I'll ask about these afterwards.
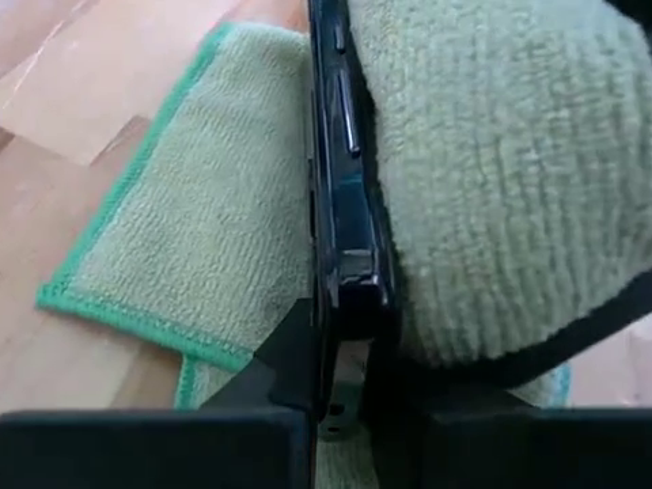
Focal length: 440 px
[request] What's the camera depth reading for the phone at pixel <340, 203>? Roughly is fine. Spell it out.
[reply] seven centimetres
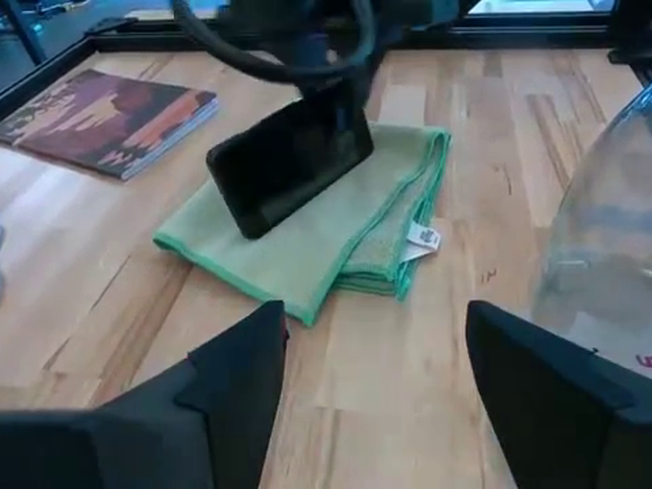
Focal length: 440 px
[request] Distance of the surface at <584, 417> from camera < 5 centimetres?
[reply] no
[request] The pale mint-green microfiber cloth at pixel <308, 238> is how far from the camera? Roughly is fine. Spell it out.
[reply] thirty-three centimetres
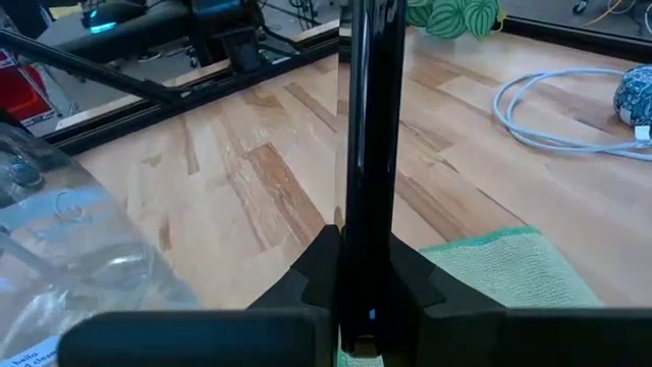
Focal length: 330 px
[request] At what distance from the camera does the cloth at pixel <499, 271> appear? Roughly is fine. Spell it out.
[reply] twenty-one centimetres
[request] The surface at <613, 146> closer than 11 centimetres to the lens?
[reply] no
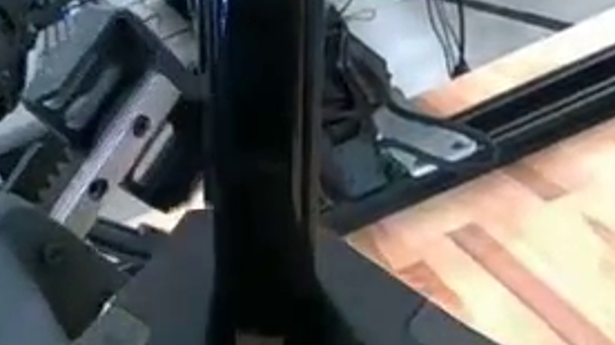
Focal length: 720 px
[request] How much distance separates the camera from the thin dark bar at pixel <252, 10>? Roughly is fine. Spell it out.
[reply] seven centimetres
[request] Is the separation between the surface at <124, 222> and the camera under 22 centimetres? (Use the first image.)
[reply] yes
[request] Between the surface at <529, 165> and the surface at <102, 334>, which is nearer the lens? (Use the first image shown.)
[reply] the surface at <529, 165>
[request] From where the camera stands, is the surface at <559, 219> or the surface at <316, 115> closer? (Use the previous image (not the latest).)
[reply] the surface at <559, 219>
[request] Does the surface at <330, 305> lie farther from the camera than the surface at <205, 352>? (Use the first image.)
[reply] no
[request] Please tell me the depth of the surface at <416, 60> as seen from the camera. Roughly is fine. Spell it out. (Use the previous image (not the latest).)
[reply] fifty-one centimetres
